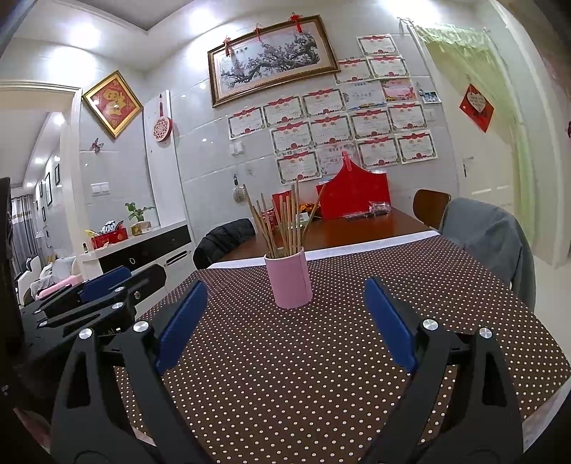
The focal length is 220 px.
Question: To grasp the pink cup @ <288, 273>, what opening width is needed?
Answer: 2.9in

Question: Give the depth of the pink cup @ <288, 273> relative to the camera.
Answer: 15.7in

